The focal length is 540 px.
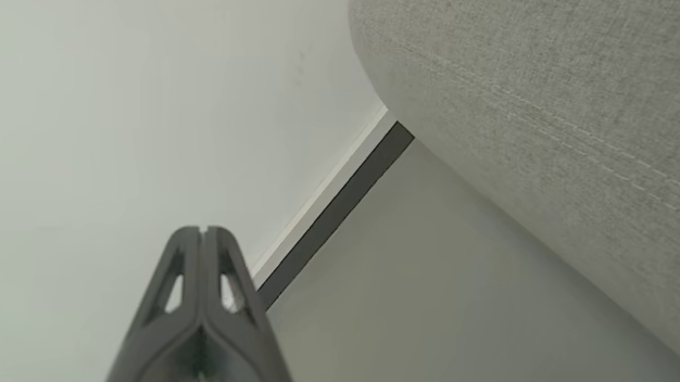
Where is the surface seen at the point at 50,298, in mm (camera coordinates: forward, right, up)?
(688, -414, -157)

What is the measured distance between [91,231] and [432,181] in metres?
0.469

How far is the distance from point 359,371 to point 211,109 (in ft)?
1.269

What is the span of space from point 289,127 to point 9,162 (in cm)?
36.4

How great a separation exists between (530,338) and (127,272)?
0.509 metres

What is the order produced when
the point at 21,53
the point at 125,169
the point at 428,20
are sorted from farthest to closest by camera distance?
1. the point at 125,169
2. the point at 21,53
3. the point at 428,20

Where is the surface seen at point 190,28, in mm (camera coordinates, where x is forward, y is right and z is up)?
(600, -173, 191)

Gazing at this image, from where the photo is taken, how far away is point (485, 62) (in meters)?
0.279

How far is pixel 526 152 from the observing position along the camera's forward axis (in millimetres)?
263

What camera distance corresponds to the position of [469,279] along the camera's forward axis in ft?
2.127

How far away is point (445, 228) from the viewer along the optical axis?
70.9 centimetres

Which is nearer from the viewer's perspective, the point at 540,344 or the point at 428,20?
the point at 428,20

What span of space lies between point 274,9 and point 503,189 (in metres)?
0.419

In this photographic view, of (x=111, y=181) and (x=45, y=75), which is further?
(x=111, y=181)

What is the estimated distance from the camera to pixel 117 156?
63.4cm

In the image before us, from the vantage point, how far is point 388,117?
0.749 m

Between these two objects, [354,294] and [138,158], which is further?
[354,294]

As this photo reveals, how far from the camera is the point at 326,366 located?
0.740 meters

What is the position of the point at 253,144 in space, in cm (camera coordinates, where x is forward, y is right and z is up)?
(70.0, -11.5, 6.2)

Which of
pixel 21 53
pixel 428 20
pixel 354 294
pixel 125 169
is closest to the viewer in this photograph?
pixel 428 20

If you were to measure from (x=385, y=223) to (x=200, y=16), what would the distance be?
1.261 ft

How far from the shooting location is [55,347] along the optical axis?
0.729m

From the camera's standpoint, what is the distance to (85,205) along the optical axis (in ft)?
2.120
